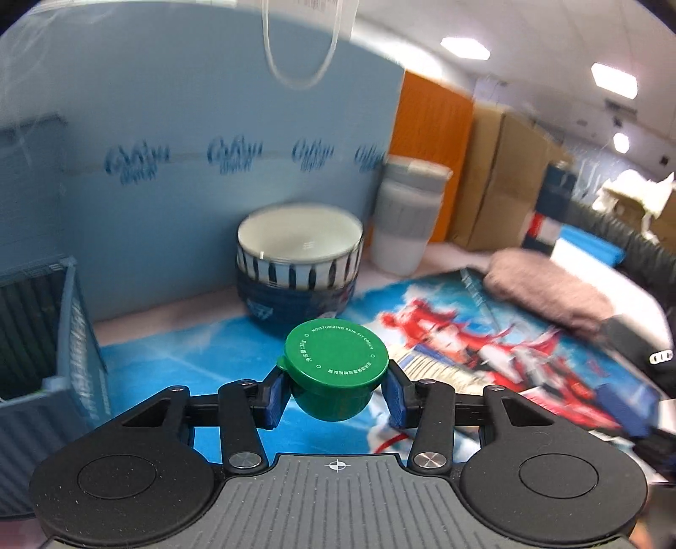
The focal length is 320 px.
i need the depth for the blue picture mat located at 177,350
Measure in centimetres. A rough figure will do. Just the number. 23
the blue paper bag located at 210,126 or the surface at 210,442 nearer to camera surface at 210,442
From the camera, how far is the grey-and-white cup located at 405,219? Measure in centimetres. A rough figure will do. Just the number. 36
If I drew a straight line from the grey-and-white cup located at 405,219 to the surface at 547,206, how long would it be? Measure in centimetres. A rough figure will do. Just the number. 31
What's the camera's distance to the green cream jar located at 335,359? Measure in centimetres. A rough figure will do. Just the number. 12
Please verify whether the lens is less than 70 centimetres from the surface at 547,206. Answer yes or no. yes
